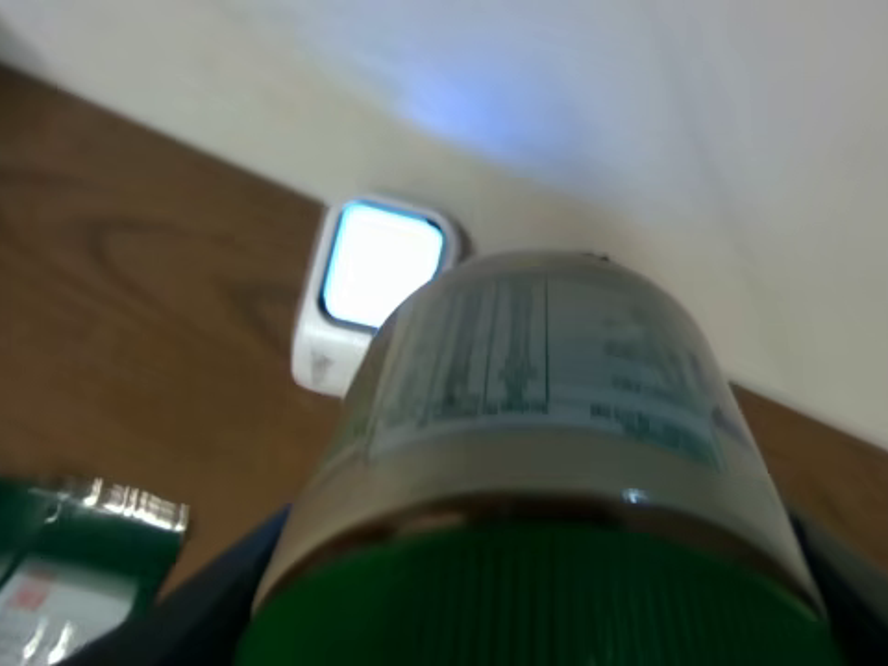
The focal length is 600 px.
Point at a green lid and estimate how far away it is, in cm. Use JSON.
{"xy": [507, 594], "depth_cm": 5.3}
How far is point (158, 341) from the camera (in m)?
0.408
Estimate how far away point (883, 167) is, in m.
0.337
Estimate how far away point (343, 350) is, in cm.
38.3
